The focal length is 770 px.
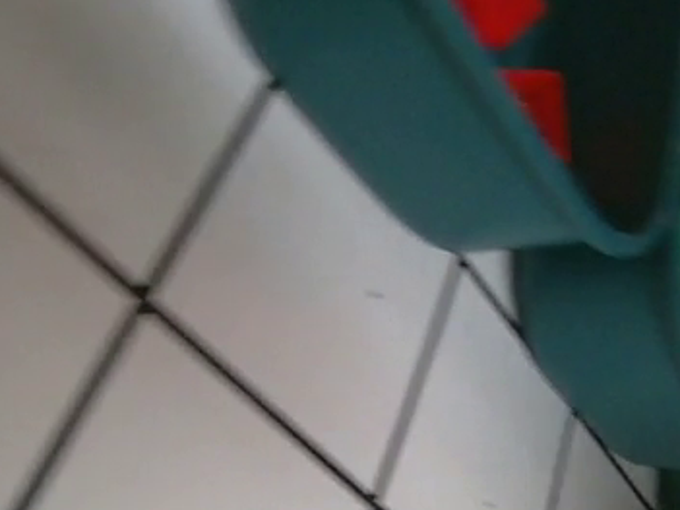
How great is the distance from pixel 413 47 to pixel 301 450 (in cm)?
10.7

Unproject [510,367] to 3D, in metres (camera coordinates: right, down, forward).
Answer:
(0.065, 0.044, 0.300)

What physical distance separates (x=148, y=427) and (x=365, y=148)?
102 millimetres

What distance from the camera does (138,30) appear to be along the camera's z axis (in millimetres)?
191

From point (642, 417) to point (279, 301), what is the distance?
170 mm

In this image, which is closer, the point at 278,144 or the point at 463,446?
the point at 278,144

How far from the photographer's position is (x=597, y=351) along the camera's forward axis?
0.286m

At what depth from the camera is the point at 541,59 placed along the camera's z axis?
33.5cm

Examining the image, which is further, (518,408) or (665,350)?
(518,408)

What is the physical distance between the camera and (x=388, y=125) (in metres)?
0.212

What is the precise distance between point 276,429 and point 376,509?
4.8cm

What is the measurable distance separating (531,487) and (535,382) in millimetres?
41

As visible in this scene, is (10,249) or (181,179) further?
(181,179)

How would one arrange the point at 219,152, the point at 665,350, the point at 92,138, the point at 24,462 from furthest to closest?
the point at 665,350 > the point at 219,152 > the point at 92,138 > the point at 24,462

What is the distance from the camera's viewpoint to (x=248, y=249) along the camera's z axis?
206 mm

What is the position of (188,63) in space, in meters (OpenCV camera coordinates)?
(-0.039, -0.049, 0.202)

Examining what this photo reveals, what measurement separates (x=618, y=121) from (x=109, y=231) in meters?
0.195

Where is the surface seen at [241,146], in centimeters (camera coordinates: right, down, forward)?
(-2.7, -2.9, 21.0)

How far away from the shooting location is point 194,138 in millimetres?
198

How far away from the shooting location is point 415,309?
0.851 ft

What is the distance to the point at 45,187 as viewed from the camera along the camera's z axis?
163 millimetres

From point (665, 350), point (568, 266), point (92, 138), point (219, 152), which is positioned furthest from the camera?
point (568, 266)

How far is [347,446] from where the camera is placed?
0.222 metres
